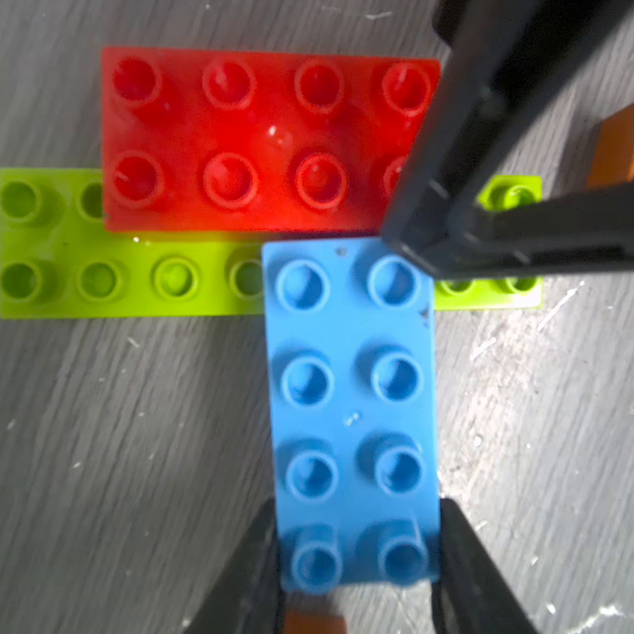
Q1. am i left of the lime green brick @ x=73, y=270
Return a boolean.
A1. false

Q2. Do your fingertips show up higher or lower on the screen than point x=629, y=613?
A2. In the picture, the fingertips appear higher than point x=629, y=613.

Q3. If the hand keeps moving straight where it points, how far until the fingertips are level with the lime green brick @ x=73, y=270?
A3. About 0.020 metres.

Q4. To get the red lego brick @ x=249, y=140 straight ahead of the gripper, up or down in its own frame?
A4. For pointing at the red lego brick @ x=249, y=140, the required vertical shift in the gripper's frame is up.

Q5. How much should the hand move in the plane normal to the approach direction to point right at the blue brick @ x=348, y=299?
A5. Aligning the claw with the blue brick @ x=348, y=299 in the gripper's frame takes 0.001 metres to the left and 0.052 metres up.

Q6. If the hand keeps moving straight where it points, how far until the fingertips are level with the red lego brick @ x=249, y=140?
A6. Looks like 0.020 metres.

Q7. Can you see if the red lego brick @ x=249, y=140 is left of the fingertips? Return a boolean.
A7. true

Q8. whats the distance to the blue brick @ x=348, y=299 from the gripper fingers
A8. The gap is 0.052 metres.

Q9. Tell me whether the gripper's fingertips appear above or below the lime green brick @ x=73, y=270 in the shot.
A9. The gripper's fingertips appear below the lime green brick @ x=73, y=270 in the shot.

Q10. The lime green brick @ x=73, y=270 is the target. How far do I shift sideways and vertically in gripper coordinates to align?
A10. The gripper should go 0.061 metres to the left and 0.051 metres up.

